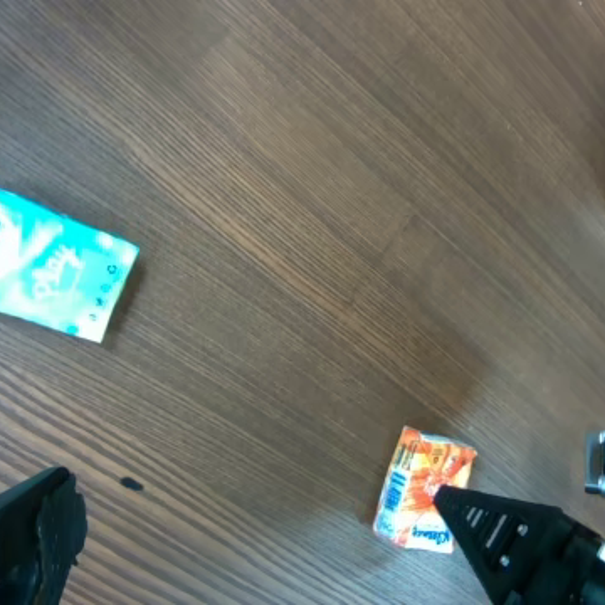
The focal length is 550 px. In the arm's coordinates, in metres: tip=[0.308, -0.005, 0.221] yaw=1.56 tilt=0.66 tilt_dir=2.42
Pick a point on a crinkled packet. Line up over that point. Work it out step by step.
Crinkled packet: pixel (431, 459)
Going straight down, the gripper lands at: (165, 371)
Error right in the picture ≈ 0.164 m
Error up in the picture ≈ -0.061 m
Picture right, in the arm's axes = (cos(yaw), sin(yaw)) = (cos(1.56), sin(1.56)) = (0.011, 1.000)
Picture up, in the arm's axes = (-sin(yaw), cos(yaw)) = (-1.000, 0.011)
Move = error right · picture right + error up · picture up = 0.164 · (0.011, 1.000) + (-0.061) · (-1.000, 0.011) = (0.063, 0.163) m
Goal = tip + move = (0.308, -0.005) + (0.063, 0.163) = (0.371, 0.158) m
Distance to move = √(0.063² + 0.163²) = 0.175 m
Lined up already (within 0.02 m)? 0.175 ≥ 0.02, so no
